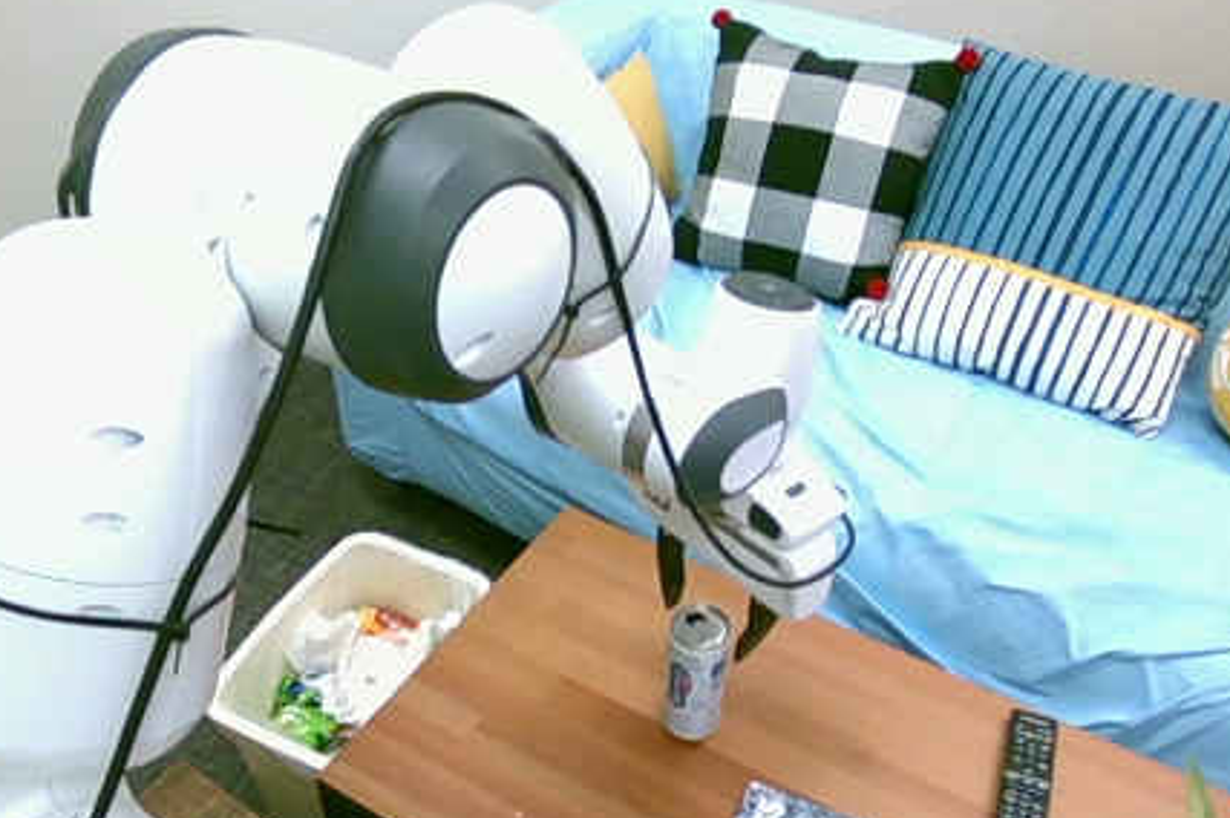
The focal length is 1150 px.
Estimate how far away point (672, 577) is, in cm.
102.8
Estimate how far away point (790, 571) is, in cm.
87.3
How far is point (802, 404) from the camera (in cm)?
83.0
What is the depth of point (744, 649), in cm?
98.8
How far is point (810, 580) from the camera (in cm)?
87.8
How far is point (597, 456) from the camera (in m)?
0.811
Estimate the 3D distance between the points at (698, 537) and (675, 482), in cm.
20.0
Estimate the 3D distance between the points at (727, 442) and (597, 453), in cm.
10.0
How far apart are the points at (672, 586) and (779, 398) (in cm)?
28.8
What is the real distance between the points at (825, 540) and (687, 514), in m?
0.128
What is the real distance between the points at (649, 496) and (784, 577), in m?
0.154
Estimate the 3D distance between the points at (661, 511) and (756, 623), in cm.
12.5
